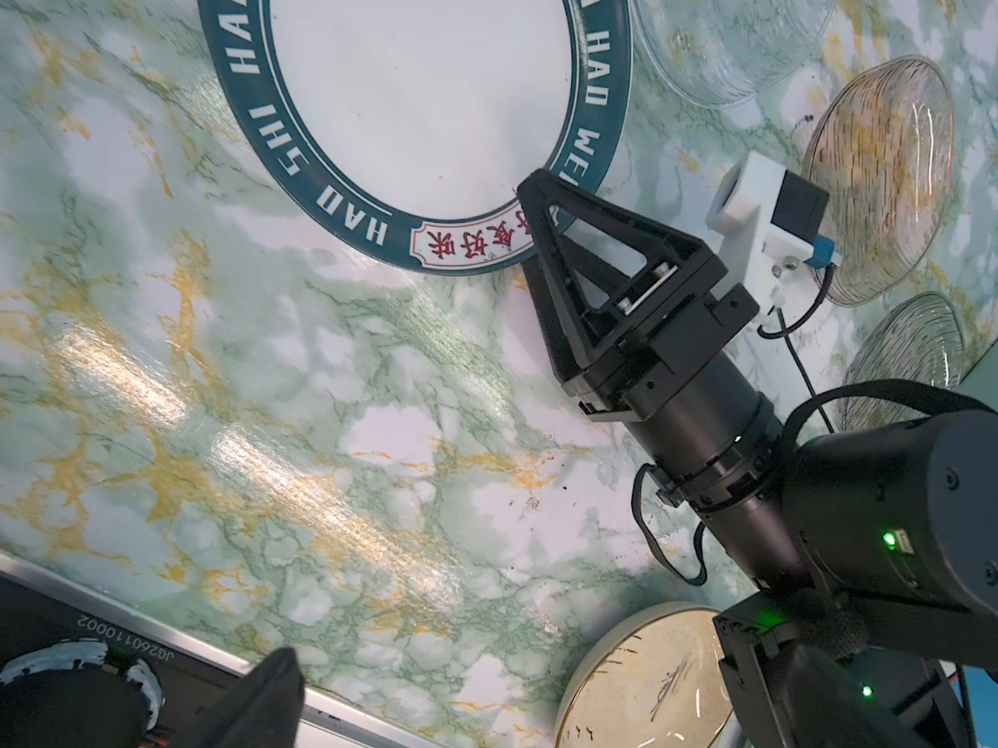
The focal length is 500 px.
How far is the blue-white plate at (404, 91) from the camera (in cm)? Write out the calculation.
True span ≈ 17.8 cm
Opposite edges: (241, 125), (621, 125)
Apparent span = 621 − 241 = 380 px
Distance from the camera = focal length × true span / apparent span = 500 × 17.8 / 380 = 23.4 cm
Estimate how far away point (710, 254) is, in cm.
19.7
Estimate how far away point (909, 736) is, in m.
0.072
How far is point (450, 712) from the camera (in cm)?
34.2
